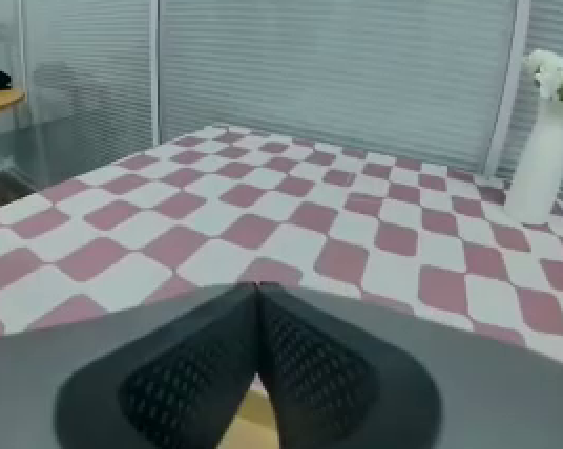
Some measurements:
### Judging from the image, how far is the spot at pixel (263, 229) from the spot at pixel (28, 24)?
A: 3230 mm B: 980 mm C: 1779 mm D: 5864 mm
C: 1779 mm

### Verify: the spot at pixel (446, 143) has smaller depth from the camera than the spot at pixel (482, 59).
A: Yes B: No
B: No

### Can you tell how far the spot at pixel (78, 131) is from the camera?
A: 1327 mm B: 2449 mm C: 8334 mm D: 4517 mm
A: 1327 mm

